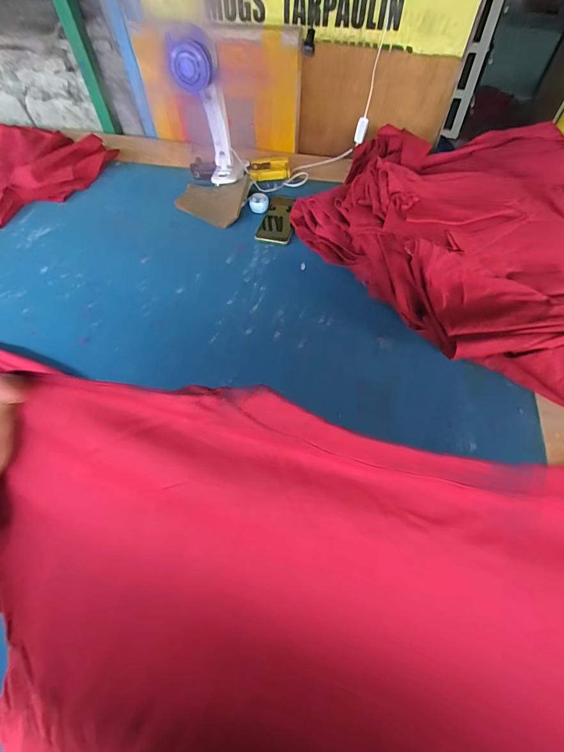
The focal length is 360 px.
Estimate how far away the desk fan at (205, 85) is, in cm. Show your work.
Edges: (183, 31), (224, 186)
True span ≈ 32.4 cm
Span in the image = √((224 - 183)² + (186 - 31)²) = 160 px
Distance from the camera = focal length × true span / span in the image = 360 × 32.4 / 160 = 72.9 cm
